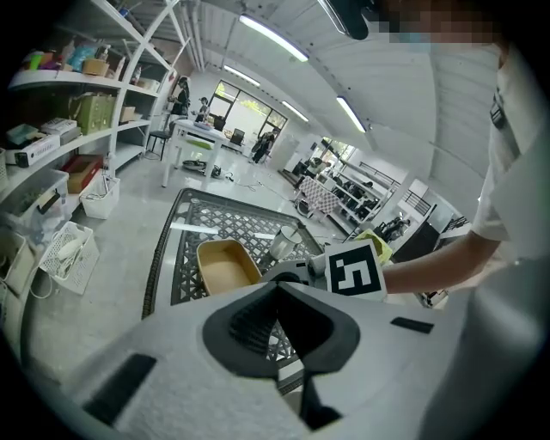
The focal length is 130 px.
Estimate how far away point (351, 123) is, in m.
2.85
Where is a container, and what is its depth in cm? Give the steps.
Position in the image: (226, 265)
Edges: (199, 271), (250, 257)
Apparent size = √((250 − 199)² + (271 − 257)²) = 53 px
Actual size ≈ 11.7 cm
Depth = focal length × actual size ÷ apparent size = 130 × 11.7 ÷ 53 = 28.7 cm
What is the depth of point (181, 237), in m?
0.29
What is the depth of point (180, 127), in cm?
97.1
